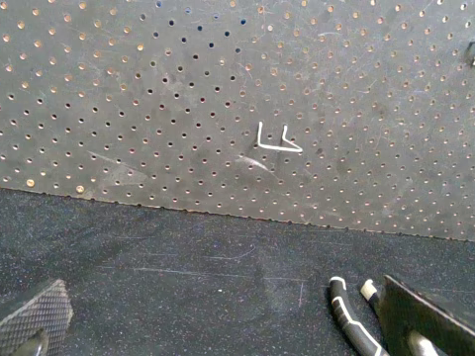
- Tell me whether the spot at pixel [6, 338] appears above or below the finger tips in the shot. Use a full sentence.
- The spot at pixel [6, 338] appears below the finger tips in the shot.
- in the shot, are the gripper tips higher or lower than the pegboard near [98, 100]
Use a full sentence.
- In the shot, the gripper tips appear lower than the pegboard near [98, 100].
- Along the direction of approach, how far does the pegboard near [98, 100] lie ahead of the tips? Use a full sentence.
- The forward distance from the fingertips along the gripper's pointing direction to the pegboard near [98, 100] is 24.0 cm.
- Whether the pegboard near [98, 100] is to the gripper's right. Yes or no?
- no
